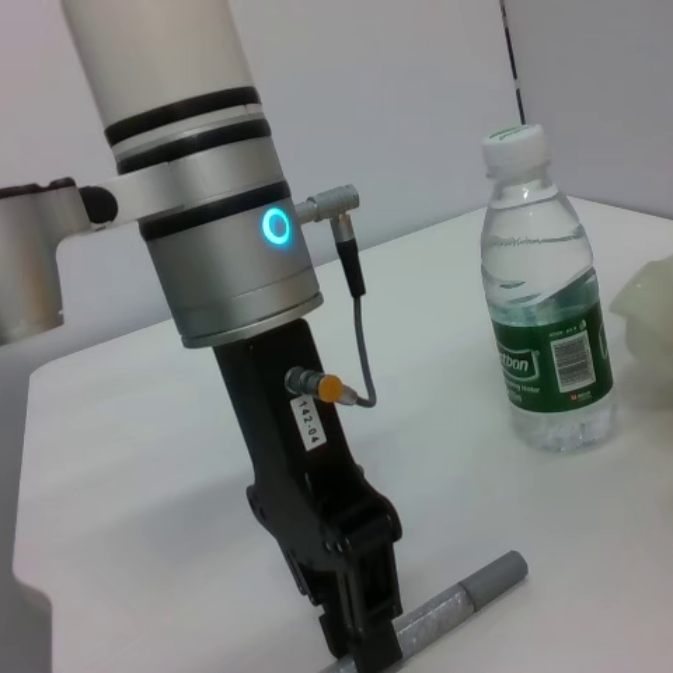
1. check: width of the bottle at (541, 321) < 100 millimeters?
Yes
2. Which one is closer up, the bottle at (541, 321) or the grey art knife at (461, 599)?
The grey art knife
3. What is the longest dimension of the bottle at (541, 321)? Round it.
7 inches
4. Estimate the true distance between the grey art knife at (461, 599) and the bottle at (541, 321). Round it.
6 inches
